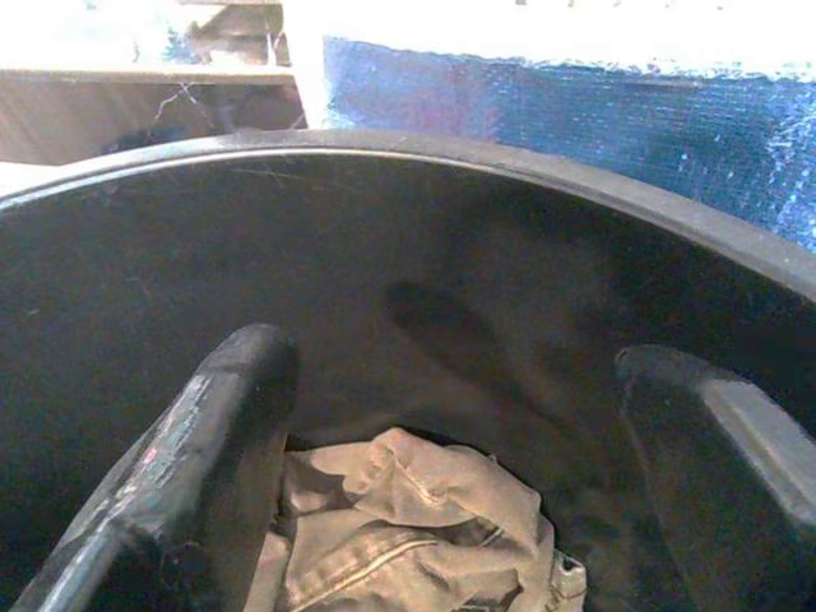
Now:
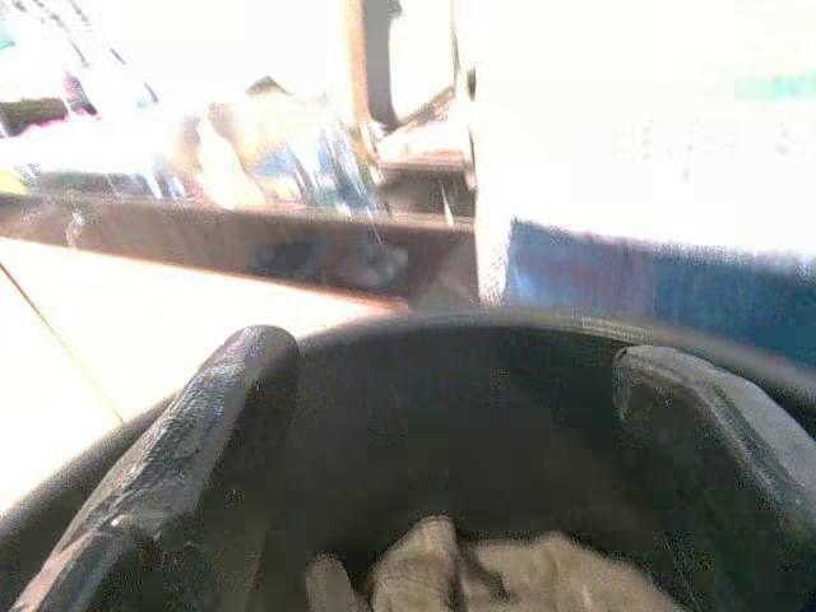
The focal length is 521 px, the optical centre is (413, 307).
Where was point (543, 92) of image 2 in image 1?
out of view
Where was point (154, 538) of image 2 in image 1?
on the gripper
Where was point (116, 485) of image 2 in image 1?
on the gripper
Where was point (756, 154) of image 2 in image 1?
out of view
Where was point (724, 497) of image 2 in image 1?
on the gripper
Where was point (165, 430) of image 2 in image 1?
on the gripper
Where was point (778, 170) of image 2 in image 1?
out of view
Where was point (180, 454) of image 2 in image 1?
on the gripper
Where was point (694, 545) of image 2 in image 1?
on the gripper
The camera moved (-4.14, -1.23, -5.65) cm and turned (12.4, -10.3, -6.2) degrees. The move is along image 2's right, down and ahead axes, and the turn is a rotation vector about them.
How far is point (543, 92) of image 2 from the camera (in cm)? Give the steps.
Same point in image 1: out of view, so can't triangulate
Estimated depth ≈ 26.6 cm
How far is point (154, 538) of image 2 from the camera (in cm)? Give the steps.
Same point in image 1: it moves with the camera, so can't triangulate
Estimated depth ≈ 5.5 cm
